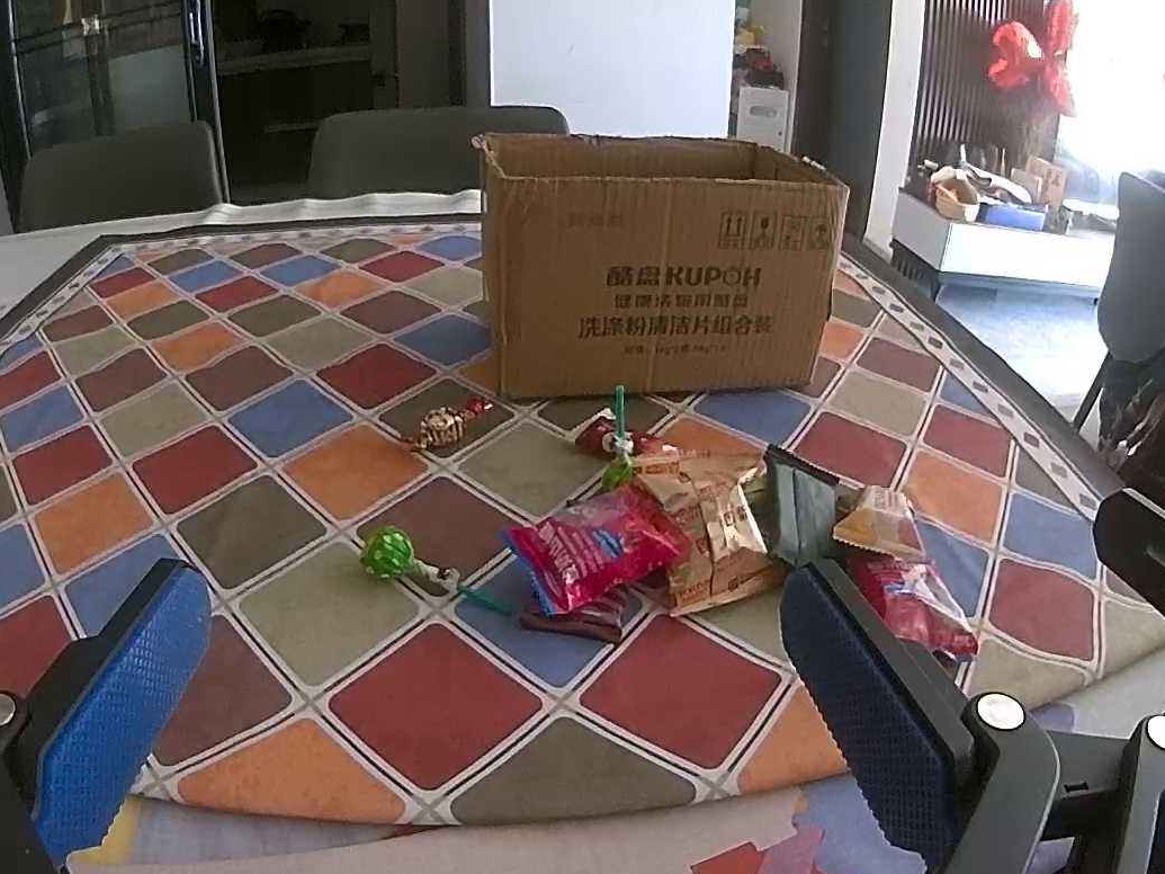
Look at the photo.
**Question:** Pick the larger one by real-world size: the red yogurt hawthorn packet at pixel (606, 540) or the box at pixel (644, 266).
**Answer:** the box

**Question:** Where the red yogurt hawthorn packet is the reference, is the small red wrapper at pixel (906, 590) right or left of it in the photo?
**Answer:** right

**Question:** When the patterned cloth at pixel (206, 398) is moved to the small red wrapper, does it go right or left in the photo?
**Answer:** right

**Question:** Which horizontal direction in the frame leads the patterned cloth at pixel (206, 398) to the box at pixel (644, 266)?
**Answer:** right

